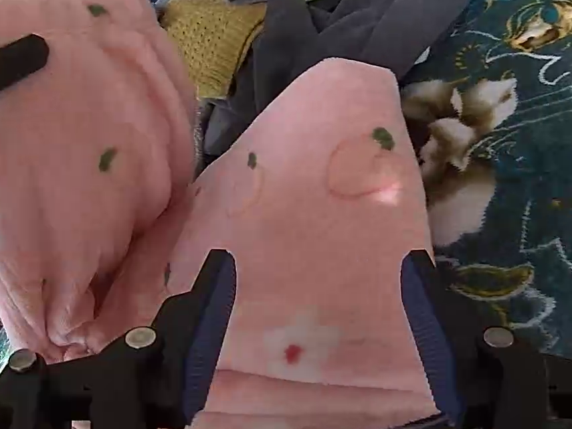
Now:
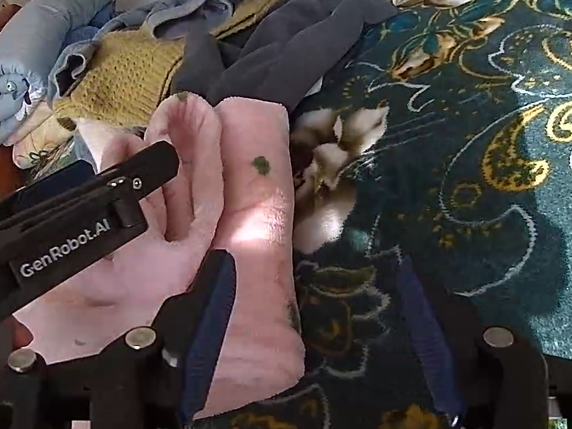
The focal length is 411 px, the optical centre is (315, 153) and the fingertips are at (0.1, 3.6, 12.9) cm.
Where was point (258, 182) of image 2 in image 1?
[382, 158]
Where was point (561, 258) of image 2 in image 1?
out of view
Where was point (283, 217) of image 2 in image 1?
[415, 201]
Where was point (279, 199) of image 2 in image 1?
[408, 180]
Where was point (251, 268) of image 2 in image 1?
[381, 263]
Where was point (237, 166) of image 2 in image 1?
[356, 139]
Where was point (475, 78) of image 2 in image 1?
out of view
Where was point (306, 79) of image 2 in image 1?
[411, 46]
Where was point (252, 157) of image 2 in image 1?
[371, 129]
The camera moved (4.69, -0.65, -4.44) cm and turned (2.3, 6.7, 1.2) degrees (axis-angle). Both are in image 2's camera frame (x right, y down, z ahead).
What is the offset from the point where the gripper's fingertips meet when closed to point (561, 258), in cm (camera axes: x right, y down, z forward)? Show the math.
In image 1: out of view, so can't triangulate
Depth by eye ≈ 15.5 cm
Right of the camera ≈ 11.0 cm
Down from the camera ≈ 4.6 cm
From the fingertips = (right, down, depth) - fingertips = (11.0, 4.6, 15.5) - (0.1, 3.6, 12.9) = (10.9, 1.0, 2.6) cm
Between the fingers? no
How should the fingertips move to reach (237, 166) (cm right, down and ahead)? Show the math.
In image 1: (356, 139)
Lens distortion: small
With the camera's turn undone = (356, 139) rotated by (-2.3, -6.7, -1.2) degrees = (308, 155)
Parallax in x = 308 - 237 = 71 px
Pixels from centre = 308 - 315 = -7 px
Depth = (focal length × move right - pixels from centre × move ahead) / parallax = (411 × 4.69 - (-7) × (-4.44)) / 71 = (1927.59 - 31.08) / 71 = 1896.51 / 71 = 26.7 cm
Right of the camera = (x - centre x) × depth / focal length = (237 - 315) × 26.7 / 411 = -5.1 cm
Down from the camera = (y - centre y) × depth / focal length = (166 - 153) × 26.7 / 411 = 0.8 cm
From the fingertips = (right, down, depth) - fingertips = (-5.1, 0.8, 26.7) - (0.1, 3.6, 12.9) = (-5.2, -2.8, 13.8) cm
Between the fingers? no
